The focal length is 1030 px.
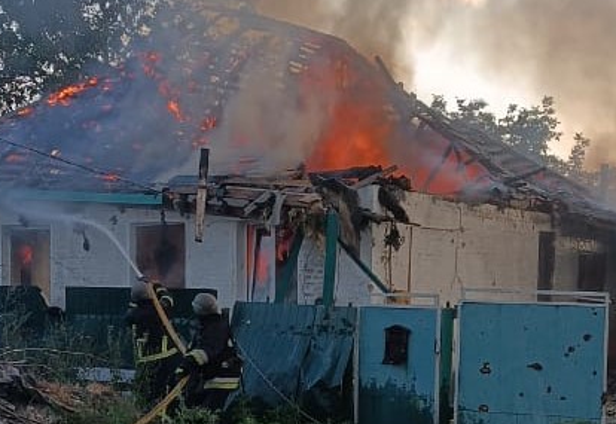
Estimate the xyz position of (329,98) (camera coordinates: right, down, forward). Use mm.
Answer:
(406, -2150, 20070)

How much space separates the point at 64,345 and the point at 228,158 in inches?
249

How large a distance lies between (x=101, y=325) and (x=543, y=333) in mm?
5291

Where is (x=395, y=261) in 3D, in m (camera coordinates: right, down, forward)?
(1.30, 0.74, 15.43)

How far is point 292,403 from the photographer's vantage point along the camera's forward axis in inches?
460

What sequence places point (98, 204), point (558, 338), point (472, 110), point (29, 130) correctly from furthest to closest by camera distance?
point (472, 110)
point (29, 130)
point (98, 204)
point (558, 338)

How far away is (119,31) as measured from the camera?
2319cm

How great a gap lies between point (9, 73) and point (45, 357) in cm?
1313

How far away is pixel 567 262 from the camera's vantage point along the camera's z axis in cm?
2092

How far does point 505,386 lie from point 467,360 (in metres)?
0.50

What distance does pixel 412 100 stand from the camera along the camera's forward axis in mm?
21182

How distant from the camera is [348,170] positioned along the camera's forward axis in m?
14.7

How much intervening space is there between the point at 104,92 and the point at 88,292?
7359 millimetres

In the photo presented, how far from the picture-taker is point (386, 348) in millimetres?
11752

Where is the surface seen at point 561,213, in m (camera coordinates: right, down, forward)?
(4.68, 0.04, 19.26)

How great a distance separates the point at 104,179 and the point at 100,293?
2.94 meters

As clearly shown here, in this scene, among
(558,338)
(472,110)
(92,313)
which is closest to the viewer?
(558,338)

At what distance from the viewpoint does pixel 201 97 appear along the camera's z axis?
19301mm

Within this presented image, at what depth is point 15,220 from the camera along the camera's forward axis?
16807 millimetres

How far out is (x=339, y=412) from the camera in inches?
462

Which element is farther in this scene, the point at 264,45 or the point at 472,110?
the point at 472,110

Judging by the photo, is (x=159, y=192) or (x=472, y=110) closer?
(x=159, y=192)

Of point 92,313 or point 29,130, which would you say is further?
point 29,130
